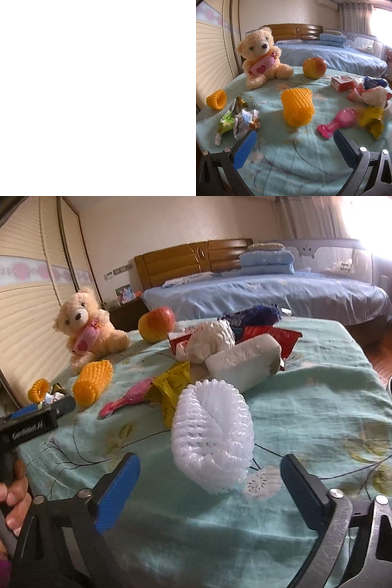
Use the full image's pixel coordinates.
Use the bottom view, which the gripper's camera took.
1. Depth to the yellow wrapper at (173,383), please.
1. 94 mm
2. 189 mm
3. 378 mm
2. 189 mm
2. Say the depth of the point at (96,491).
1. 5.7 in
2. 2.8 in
2. 2.8 in
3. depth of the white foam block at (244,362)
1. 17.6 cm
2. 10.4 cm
1. 17.6 cm
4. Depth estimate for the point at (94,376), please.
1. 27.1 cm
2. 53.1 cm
1. 27.1 cm
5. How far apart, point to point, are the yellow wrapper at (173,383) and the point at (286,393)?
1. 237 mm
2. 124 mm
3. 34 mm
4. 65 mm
2. 124 mm
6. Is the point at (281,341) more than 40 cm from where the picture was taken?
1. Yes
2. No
2. No
